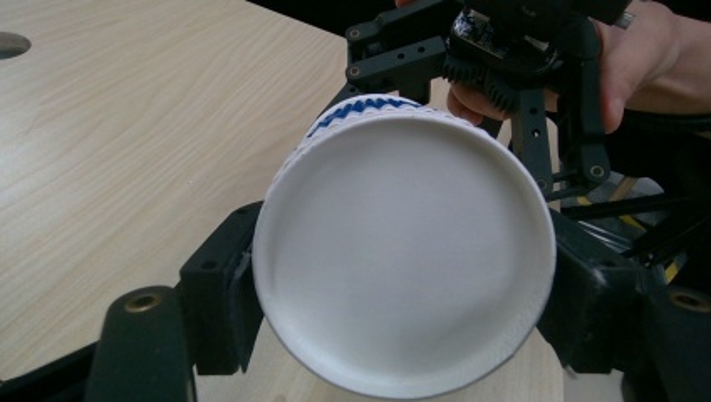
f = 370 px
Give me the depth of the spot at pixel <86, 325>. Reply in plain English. The depth of the spot at pixel <86, 325> is 18.9 centimetres.
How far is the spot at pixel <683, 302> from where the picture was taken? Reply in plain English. From where the picture was taken, the spot at pixel <683, 302> is about 6.3 centimetres away.
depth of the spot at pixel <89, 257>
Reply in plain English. In this image, the depth of the spot at pixel <89, 257> is roughly 21.3 centimetres.
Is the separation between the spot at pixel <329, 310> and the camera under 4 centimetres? nope
